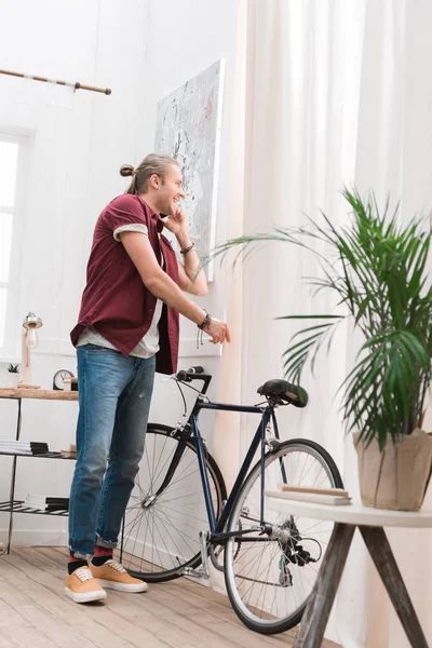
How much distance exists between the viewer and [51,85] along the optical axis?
4.34m

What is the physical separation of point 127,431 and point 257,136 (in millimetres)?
1162

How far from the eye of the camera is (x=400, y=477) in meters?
1.72

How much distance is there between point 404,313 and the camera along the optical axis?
67.3 inches

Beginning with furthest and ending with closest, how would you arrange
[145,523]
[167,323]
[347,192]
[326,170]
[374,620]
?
[145,523]
[167,323]
[326,170]
[374,620]
[347,192]

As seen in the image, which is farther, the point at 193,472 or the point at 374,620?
the point at 193,472

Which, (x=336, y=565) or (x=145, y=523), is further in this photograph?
(x=145, y=523)

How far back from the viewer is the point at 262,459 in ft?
9.14

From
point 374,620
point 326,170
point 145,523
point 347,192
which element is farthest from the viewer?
point 145,523

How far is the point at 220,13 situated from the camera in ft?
12.4

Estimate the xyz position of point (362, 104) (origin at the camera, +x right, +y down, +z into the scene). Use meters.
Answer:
(0.40, -0.61, 2.43)

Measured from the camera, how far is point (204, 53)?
389 cm

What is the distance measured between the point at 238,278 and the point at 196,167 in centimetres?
73

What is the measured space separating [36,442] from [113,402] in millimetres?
1128

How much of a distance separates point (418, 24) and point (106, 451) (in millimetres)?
1699

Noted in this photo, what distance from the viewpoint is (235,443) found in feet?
10.7

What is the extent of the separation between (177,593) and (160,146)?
81.9 inches

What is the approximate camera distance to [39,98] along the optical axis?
170 inches

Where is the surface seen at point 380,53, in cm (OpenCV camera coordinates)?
(45, -74, 239)

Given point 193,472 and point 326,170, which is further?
point 193,472

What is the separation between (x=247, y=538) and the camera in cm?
281

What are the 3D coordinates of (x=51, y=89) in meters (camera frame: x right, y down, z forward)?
(-0.81, -1.16, 4.34)

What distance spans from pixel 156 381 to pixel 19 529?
3.25ft
